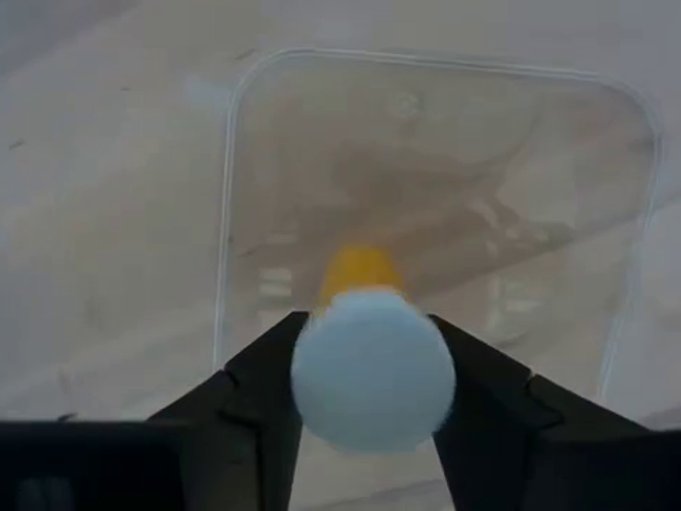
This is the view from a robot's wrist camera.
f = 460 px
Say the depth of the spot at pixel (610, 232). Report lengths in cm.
Close to 13.0cm.
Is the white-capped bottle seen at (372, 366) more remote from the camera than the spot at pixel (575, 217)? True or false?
False
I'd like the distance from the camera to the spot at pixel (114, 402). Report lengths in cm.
Close to 15.7cm.
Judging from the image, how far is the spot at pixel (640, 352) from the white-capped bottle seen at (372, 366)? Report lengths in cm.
Around 10.3cm.
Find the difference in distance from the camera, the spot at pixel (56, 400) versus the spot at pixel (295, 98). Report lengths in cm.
That's about 2.7cm.
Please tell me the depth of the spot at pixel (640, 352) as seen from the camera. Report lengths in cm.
I'd estimate 13.6cm.
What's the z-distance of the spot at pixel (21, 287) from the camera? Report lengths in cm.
About 15.3cm from the camera.
